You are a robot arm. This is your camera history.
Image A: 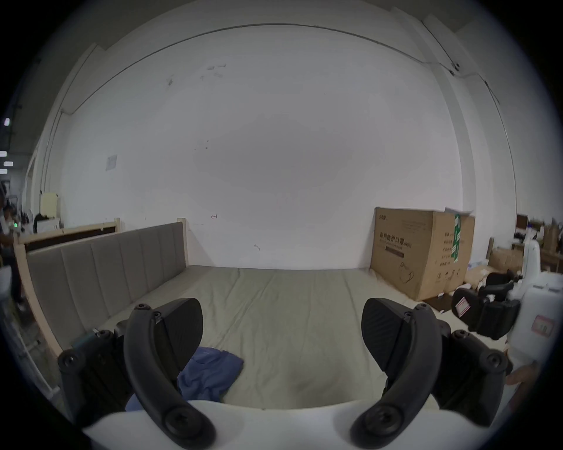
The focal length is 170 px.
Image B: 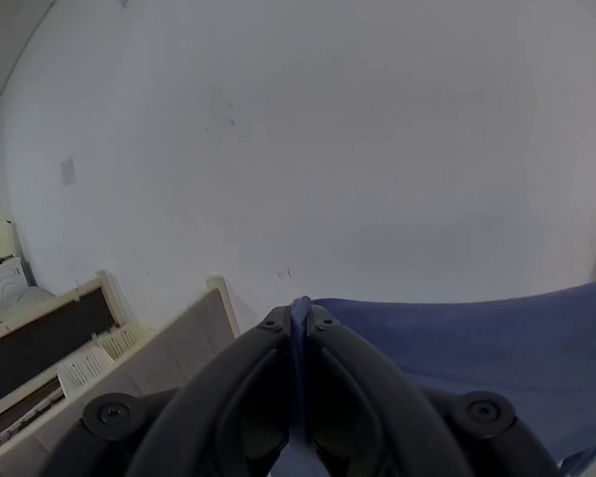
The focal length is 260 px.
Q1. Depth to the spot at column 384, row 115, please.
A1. around 64.3 centimetres

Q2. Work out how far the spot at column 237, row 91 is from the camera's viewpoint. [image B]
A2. around 73.7 centimetres

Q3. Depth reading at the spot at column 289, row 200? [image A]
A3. around 118.2 centimetres

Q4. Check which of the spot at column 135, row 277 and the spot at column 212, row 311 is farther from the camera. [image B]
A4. the spot at column 135, row 277

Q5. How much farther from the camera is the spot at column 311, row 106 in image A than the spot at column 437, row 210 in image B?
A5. 41.2 centimetres

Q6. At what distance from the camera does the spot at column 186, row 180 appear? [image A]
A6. around 114.9 centimetres

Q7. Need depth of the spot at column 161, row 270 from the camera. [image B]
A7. around 109.2 centimetres

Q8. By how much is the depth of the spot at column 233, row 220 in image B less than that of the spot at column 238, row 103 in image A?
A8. 19.8 centimetres

